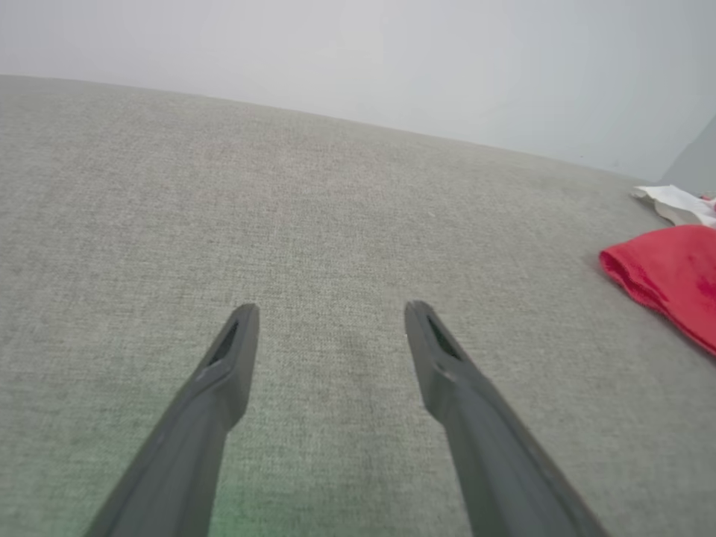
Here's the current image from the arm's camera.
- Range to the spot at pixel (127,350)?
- 12.7 centimetres.
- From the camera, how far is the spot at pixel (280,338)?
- 14.5 centimetres.
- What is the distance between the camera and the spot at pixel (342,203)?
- 22.0 centimetres.
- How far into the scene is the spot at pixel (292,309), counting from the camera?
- 15.6 centimetres.
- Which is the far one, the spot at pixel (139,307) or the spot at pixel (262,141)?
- The spot at pixel (262,141).
